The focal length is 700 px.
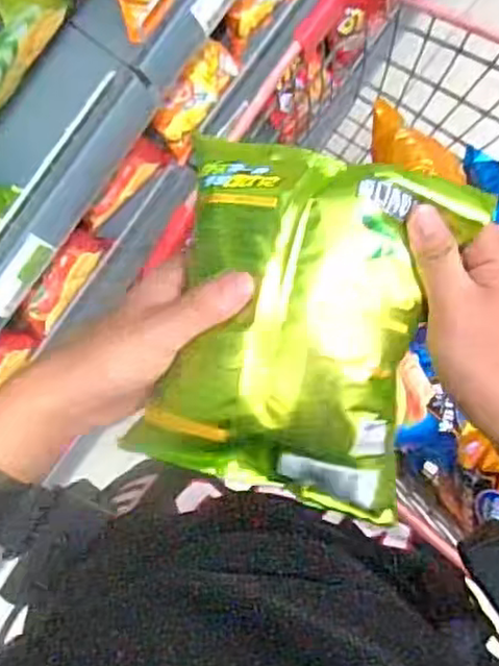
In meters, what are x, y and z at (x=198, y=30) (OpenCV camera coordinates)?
(-0.044, -0.261, 0.628)

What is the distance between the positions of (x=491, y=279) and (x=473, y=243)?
0.071 feet

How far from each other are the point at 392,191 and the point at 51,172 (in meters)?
0.351

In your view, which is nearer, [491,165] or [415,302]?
[415,302]

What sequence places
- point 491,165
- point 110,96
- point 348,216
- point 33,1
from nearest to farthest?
point 348,216 < point 33,1 < point 110,96 < point 491,165

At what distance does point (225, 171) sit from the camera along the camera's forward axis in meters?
0.378

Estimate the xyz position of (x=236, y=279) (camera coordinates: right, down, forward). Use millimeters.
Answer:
(-6, -26, 353)

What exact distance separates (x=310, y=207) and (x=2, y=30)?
32.8cm

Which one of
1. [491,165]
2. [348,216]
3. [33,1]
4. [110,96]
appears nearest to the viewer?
[348,216]

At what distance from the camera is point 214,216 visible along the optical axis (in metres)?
0.373

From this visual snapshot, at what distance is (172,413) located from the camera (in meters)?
0.371

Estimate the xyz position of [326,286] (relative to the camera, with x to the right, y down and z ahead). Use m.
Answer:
(0.038, -0.023, 0.351)

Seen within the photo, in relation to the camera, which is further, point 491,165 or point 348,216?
point 491,165

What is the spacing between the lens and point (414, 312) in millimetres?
368

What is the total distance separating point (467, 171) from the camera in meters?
0.830

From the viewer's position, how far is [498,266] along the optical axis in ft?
1.195

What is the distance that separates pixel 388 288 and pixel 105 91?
1.163ft

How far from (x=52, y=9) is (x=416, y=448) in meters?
0.530

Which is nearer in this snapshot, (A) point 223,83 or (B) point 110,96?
(B) point 110,96

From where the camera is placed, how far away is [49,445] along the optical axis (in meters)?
0.365

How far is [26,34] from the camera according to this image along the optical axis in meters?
0.560

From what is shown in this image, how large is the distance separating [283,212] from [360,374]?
0.296 feet

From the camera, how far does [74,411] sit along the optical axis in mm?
370
